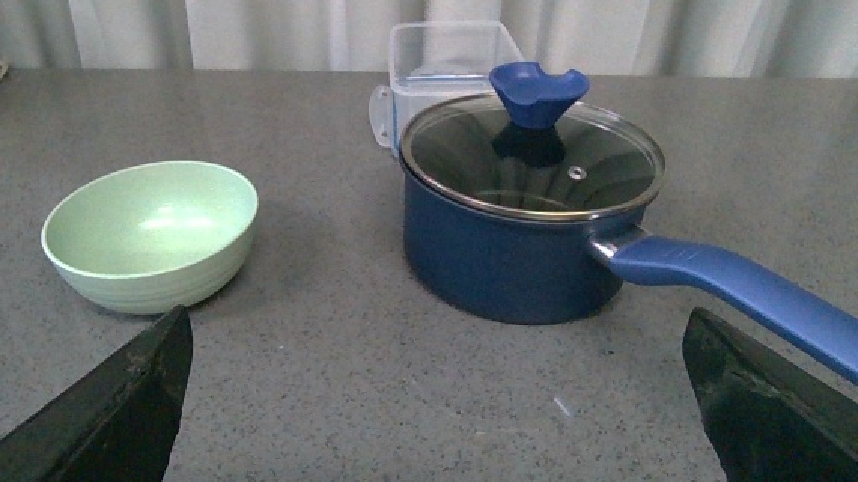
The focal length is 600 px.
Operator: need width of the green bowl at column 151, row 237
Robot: 13 cm
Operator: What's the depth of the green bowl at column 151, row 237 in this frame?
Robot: 43 cm
